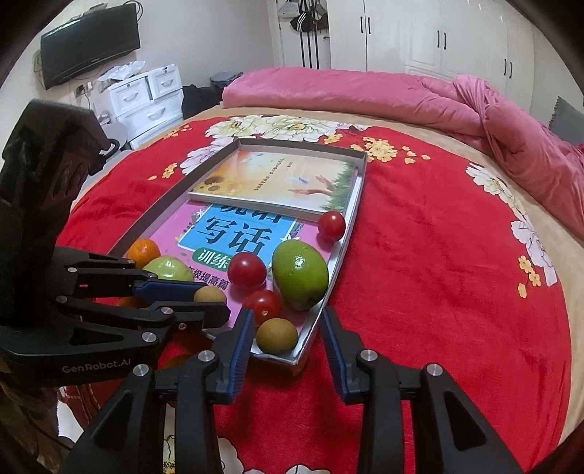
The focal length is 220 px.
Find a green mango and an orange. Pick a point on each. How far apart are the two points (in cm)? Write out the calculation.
Green mango: at (299, 267), depth ≈ 15.3 cm
Orange: at (142, 251), depth ≈ 18.5 cm
Difference in the image plane ≈ 15.0 cm
Depth difference = 18.5 − 15.3 = 3.2 cm
Straight-line distance = √(difference in the image plane² + depth difference²) = √(15.0² + 3.2²) = 15.3 cm
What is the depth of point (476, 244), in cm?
18.7
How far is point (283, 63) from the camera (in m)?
2.399
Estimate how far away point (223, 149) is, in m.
0.328
